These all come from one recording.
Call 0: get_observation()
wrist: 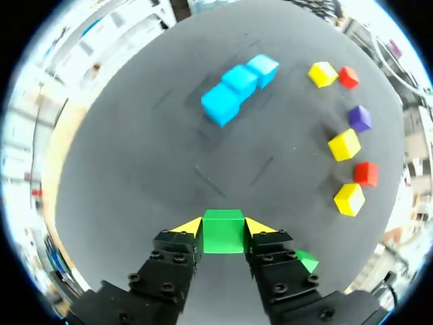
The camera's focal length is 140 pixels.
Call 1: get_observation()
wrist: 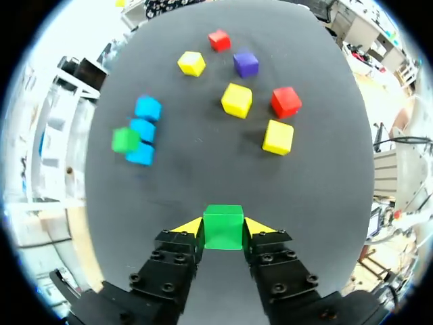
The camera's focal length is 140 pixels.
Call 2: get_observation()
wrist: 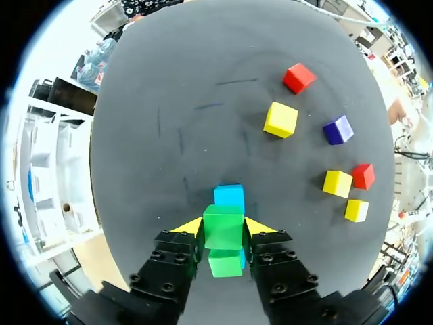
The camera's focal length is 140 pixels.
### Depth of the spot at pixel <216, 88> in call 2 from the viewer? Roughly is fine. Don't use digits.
One hundred seventy-seven millimetres.

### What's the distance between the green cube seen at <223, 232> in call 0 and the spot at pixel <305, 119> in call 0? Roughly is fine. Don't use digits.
One hundred sixty-five millimetres.

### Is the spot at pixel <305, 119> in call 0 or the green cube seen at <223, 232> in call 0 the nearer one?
The green cube seen at <223, 232> in call 0.

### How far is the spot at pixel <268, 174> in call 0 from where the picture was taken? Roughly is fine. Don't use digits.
One hundred fifty-five millimetres.

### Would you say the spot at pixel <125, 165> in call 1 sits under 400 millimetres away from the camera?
Yes.

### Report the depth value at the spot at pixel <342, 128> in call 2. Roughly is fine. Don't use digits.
One hundred thirty-one millimetres.

